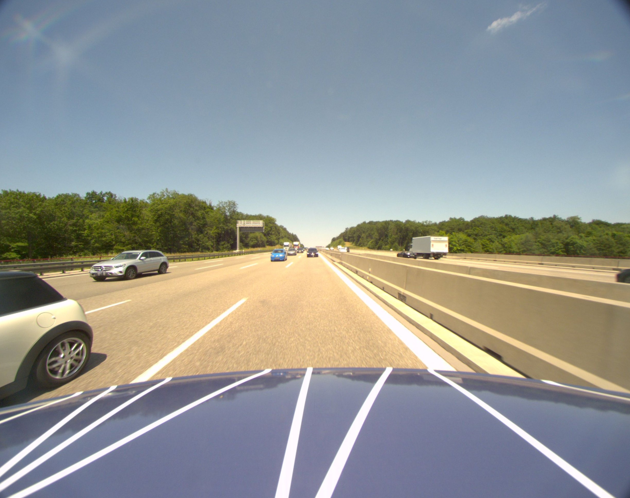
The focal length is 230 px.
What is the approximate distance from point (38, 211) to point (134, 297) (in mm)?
59262

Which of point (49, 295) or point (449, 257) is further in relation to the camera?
point (449, 257)

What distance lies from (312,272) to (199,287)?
6955 mm

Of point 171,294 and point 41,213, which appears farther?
point 41,213

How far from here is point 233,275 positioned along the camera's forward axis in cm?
1456

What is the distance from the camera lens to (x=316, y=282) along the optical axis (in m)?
11.0

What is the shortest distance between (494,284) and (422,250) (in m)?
33.9

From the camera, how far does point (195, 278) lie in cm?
1351

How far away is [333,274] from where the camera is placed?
13.6 m

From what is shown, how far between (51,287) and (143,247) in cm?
7788

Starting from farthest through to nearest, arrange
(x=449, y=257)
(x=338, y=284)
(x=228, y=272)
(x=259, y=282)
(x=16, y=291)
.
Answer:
(x=449, y=257) > (x=228, y=272) > (x=259, y=282) > (x=338, y=284) > (x=16, y=291)

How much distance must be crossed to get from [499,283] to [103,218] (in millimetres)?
91364

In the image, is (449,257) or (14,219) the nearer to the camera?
(449,257)

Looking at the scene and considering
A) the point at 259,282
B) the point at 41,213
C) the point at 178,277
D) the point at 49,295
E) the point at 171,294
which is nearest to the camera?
the point at 49,295

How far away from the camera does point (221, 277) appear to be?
1380cm

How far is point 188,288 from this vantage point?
1006 centimetres

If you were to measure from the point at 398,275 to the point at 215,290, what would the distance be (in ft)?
23.3

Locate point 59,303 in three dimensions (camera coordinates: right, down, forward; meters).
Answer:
(-3.23, 0.69, 2.89)

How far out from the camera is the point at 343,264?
1690cm

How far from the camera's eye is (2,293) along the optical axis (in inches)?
92.3

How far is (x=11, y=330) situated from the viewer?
2.31m

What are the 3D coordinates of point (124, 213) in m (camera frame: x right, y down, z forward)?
(-52.95, -9.89, 64.20)

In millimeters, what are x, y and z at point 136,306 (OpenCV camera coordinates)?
(-5486, 1760, 7064)
